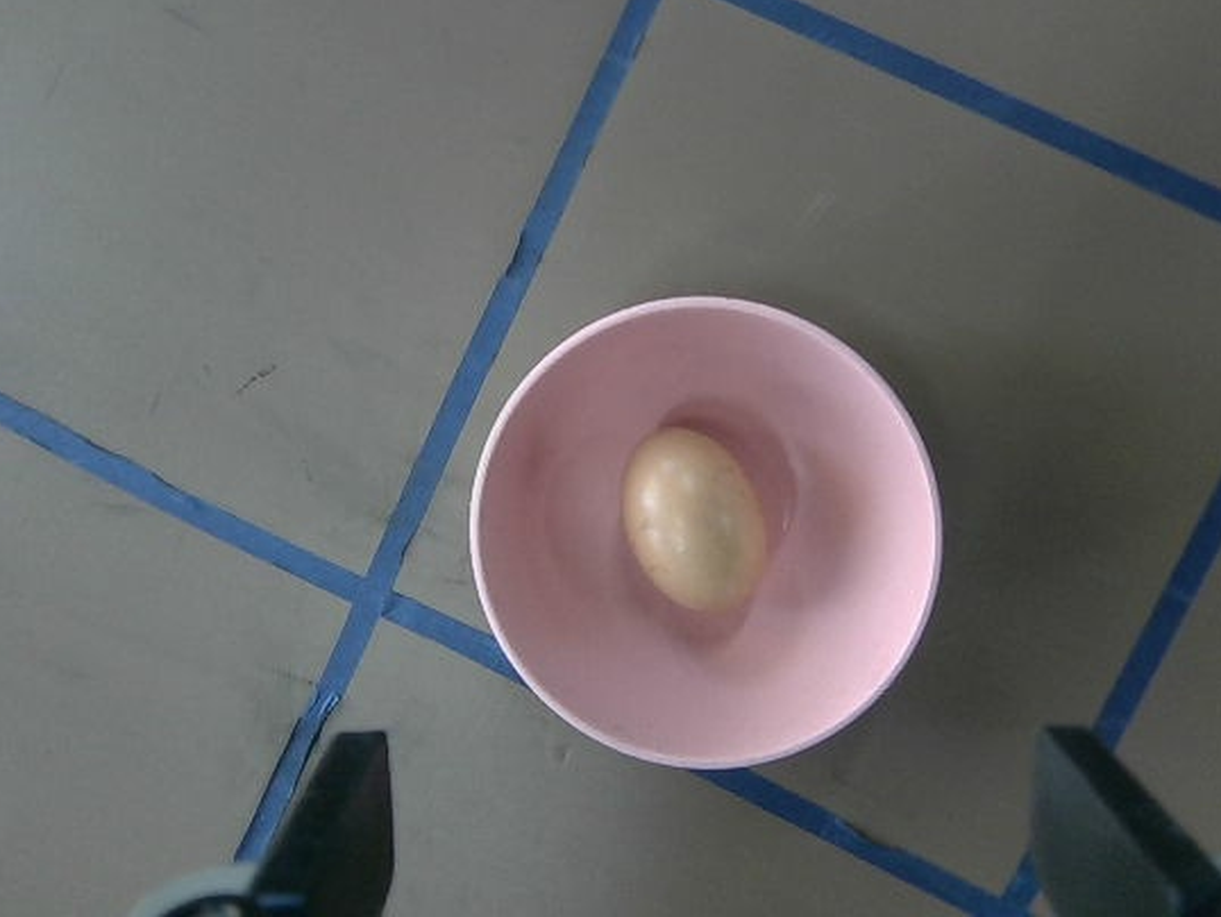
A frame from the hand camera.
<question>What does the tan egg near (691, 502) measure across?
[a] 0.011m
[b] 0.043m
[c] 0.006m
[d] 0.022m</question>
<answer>b</answer>
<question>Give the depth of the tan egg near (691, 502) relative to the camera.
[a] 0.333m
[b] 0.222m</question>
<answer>a</answer>
